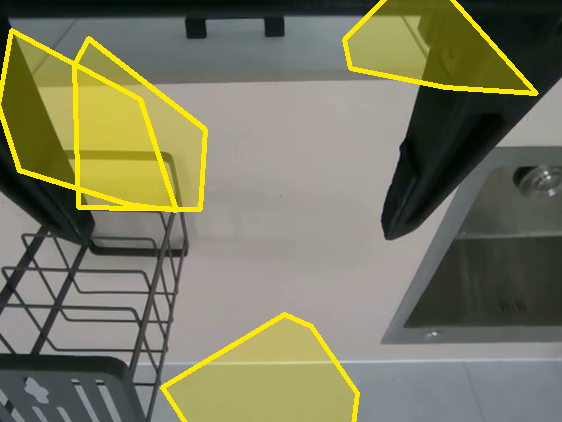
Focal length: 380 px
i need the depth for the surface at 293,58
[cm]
31.7
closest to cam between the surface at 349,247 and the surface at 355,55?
surface at 355,55
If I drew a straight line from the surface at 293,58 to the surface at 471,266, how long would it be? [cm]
52.7
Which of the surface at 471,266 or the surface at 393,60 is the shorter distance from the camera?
surface at 393,60
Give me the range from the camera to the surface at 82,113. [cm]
30.2
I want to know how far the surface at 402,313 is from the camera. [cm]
56.9
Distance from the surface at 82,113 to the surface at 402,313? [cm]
49.1
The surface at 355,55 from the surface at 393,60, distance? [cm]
3.2
